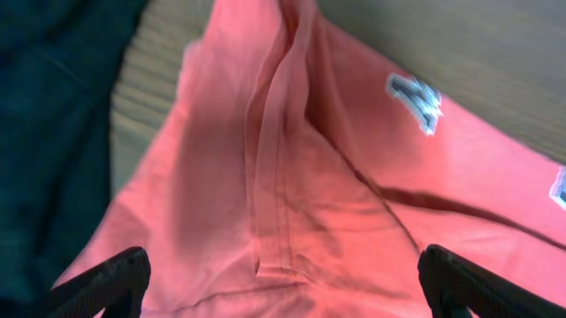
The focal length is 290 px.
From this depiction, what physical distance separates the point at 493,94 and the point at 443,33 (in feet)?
0.197

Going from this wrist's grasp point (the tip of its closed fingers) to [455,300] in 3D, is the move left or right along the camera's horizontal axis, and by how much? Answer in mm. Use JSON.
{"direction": "right", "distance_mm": 48}

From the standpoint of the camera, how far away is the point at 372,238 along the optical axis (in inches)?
7.93

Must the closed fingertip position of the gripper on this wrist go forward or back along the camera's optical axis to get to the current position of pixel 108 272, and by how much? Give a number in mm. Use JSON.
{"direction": "back", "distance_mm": 22}

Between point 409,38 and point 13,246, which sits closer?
point 13,246

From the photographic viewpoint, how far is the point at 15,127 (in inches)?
6.60

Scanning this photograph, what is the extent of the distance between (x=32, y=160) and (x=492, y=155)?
0.312 metres

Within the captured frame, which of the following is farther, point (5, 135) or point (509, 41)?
point (509, 41)

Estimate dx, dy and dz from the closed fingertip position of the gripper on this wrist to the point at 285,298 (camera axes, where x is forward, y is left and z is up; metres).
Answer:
(0.098, -0.001, -0.060)

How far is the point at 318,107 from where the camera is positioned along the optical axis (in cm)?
20.3

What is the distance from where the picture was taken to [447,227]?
0.208m

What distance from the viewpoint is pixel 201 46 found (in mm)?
198

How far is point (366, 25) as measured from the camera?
211 mm

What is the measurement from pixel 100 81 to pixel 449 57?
24.6cm

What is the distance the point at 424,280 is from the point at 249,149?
133 mm

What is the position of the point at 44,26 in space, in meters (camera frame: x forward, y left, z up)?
(0.166, 0.141, 0.078)

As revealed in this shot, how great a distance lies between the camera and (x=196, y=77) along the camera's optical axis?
197mm

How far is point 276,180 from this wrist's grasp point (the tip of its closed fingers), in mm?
104

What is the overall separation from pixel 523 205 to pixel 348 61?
172mm

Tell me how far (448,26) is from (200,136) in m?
0.202

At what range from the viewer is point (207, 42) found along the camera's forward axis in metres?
0.199

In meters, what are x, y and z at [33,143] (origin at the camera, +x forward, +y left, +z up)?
(0.172, 0.153, 0.010)

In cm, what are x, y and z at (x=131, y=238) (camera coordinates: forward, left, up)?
(18.5, 10.0, -5.1)

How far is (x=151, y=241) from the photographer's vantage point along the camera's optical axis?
0.607 ft

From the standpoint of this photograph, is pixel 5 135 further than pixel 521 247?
No
